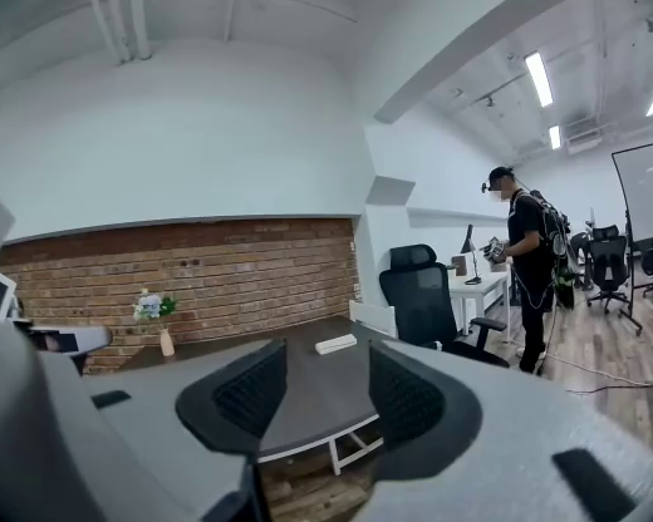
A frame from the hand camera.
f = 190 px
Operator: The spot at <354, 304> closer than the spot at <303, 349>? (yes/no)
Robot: No
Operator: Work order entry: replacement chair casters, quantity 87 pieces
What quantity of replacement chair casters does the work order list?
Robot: The work order lists 87 pieces.
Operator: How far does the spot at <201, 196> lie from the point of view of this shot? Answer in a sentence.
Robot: The distance between the lens and the spot at <201, 196> is 33.8 inches.
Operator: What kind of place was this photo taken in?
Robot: It was taken in an office with a wood-look floor.
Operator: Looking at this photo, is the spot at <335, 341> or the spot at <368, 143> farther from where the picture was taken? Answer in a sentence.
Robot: Between the spot at <335, 341> and the spot at <368, 143>, the greater distance from the camera belongs to the spot at <368, 143>.
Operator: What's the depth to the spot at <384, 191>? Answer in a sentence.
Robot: Seen from the camera, the spot at <384, 191> lies at a depth of 48.1 inches.
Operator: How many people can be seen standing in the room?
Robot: One person
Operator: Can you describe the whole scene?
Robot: This is a wide-angle view of an office with high white walls, a strip of brick wall and a dark table with black-backed chairs around it. A vase of flowers and a white object are on the table. On the right, a person in dark clothes and a cap, wearing a backpack, stands at a white desk with a lamp on it.
